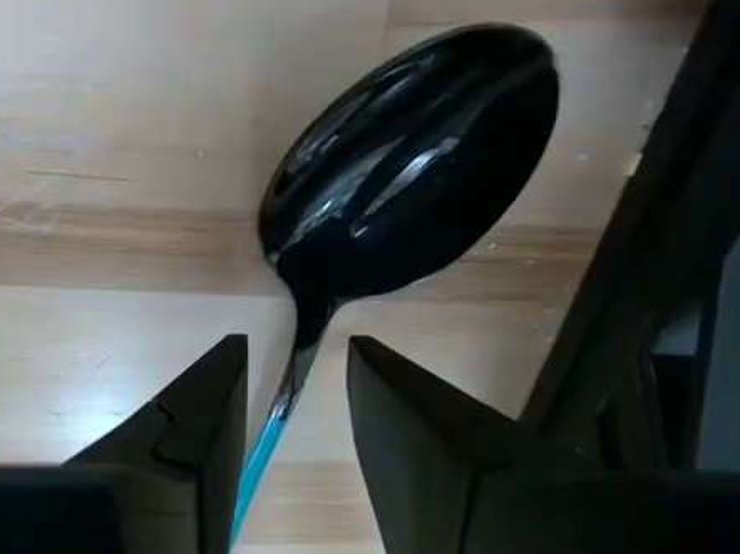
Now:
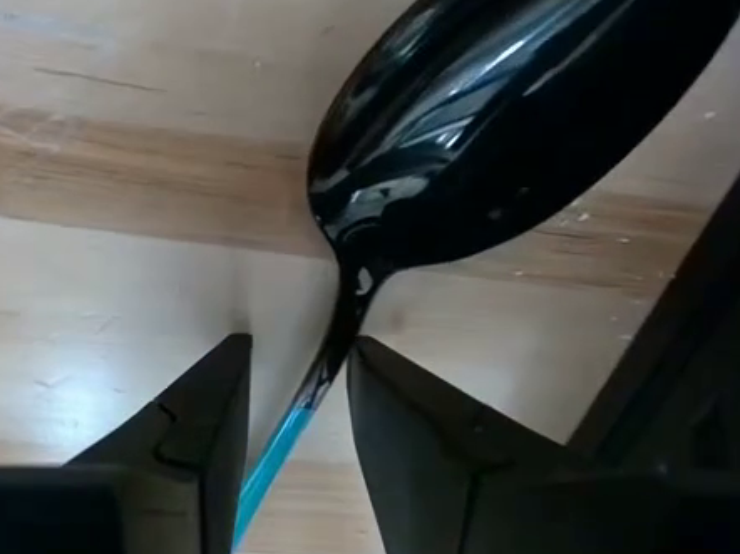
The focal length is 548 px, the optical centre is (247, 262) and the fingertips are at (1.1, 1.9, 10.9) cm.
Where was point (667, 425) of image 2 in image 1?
[581, 412]
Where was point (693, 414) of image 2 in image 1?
[598, 406]
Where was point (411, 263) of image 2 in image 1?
[356, 295]
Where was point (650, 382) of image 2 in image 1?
[568, 376]
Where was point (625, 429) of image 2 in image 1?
[553, 416]
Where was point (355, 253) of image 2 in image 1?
[307, 288]
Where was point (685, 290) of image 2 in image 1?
[587, 299]
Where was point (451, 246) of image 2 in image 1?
[388, 277]
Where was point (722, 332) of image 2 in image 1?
[612, 334]
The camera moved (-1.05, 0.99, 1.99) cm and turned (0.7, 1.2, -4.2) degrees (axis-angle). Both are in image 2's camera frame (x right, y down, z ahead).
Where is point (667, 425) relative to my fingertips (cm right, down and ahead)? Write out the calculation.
In image 1: (581, 412)
Lens distortion: small
With the camera's turn undone = (581, 412) rotated by (-0.7, -1.2, 4.2) degrees = (555, 441)
Shift in x = 555 - 667 = -112 px
Pixels from centre = 555 - 247 = 308 px
Depth = (focal length * move right - pixels from centre * move ahead) / shift = (548 * (-1.05) - 308 * 1.99) / (-112) = (-575.4 - 612.92) / (-112) = -1188.32 / (-112) = 10.6 cm
Right of the camera = (x - centre x) * depth / focal length = (667 - 247) * 10.6 / 548 = 8.1 cm
Down from the camera = (y - centre y) * depth / focal length = (425 - 262) * 10.6 / 548 = 3.2 cm
Offset = (right, down, depth) - fingertips = (8.1, 3.2, 10.6) - (1.1, 1.9, 10.9) = (7.0, 1.3, -0.3) cm
If I closed now, would that point be between the fingertips? no
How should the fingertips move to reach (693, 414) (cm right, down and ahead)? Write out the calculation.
In image 1: (598, 406)
Lens distortion: small
With the camera's turn undone = (598, 406) rotated by (-0.7, -1.2, 4.2) degrees = (572, 436)
Shift in x = 572 - 693 = -121 px
Pixels from centre = 572 - 247 = 325 px
Depth = (focal length * move right - pixels from centre * move ahead) / shift = (548 * (-1.05) - 325 * 1.99) / (-121) = (-575.4 - 646.75) / (-121) = -1222.15 / (-121) = 10.1 cm
Right of the camera = (x - centre x) * depth / focal length = (693 - 247) * 10.1 / 548 = 8.2 cm
Down from the camera = (y - centre y) * depth / focal length = (414 - 262) * 10.1 / 548 = 2.8 cm
Offset = (right, down, depth) - fingertips = (8.2, 2.8, 10.1) - (1.1, 1.9, 10.9) = (7.1, 0.9, -0.8) cm
If I closed now, would that point be between the fingertips? no
